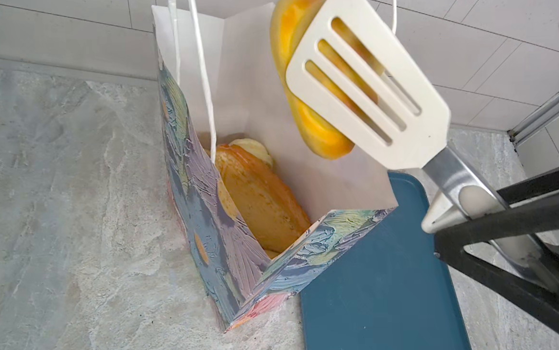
Input: For the brown loaf @ (255, 194) and the point at (337, 23), how much farther from the camera is the first? Report lengths in cm. Answer in JSON.
Output: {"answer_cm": 17.1}
Input: Depth check: is the point at (233, 53) in front of the point at (56, 248) from the camera's point of view? Answer in JSON.
Output: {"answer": true}
Input: Quick one: depth of the point at (268, 185)? Report lengths in cm. Answer in JSON.
Output: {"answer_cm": 34.1}
Input: the depth at the point at (495, 125)? Report lengths in cm. Answer in JSON.
Output: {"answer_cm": 79.7}
Input: What's the z-distance of the point at (243, 286) from the camera? Report lengths in cm. Answer in JSON.
Output: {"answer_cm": 25.6}
